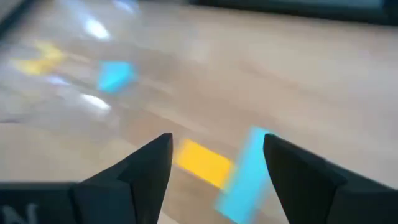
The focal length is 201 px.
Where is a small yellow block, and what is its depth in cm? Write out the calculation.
Pixel: (202, 163)
Opposite edges: (179, 148), (228, 176)
Size in the image = √((228 − 179)² + (176 − 148)²) = 56 px
Physical size ≈ 6.5 cm
Depth = focal length × physical size / size in the image = 201 × 6.5 / 56 = 23.3 cm
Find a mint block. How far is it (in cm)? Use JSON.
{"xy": [117, 76], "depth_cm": 32.2}
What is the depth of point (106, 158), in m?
0.261
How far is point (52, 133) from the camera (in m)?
0.306
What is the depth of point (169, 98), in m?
0.275
